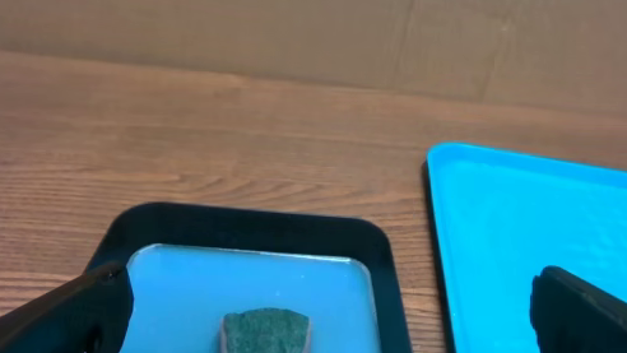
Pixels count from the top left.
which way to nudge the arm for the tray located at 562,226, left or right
Right
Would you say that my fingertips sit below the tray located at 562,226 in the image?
Yes
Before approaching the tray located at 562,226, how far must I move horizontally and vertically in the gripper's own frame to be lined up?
Right by 8.6 inches, down by 6.9 inches
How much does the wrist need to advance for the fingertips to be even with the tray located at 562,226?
Approx. 9.7 inches
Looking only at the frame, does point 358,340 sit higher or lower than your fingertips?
Lower
